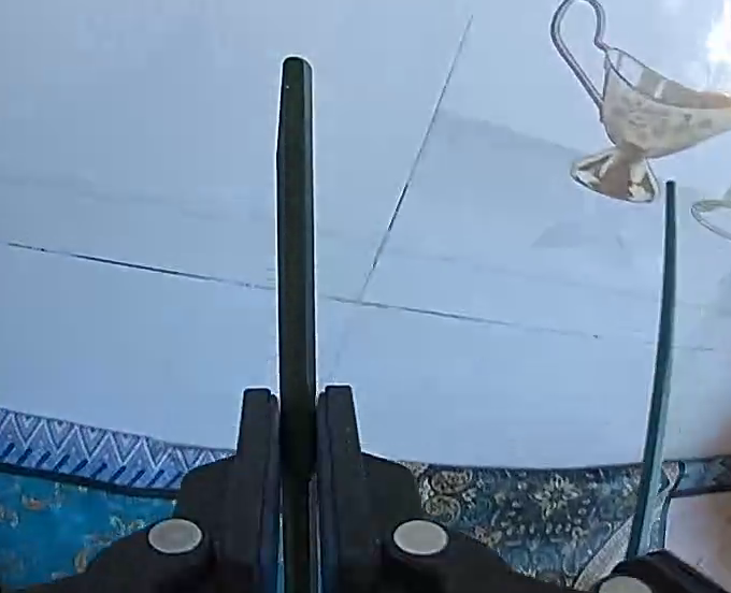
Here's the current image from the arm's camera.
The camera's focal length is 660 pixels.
1. What's the depth to the surface at (x=125, y=391)? No need to be exact.
305 millimetres
2. What's the depth to the surface at (x=663, y=129)? No need to be exact.
272 millimetres
3. What's the depth to the surface at (x=634, y=430)? No need to be exact.
411 millimetres
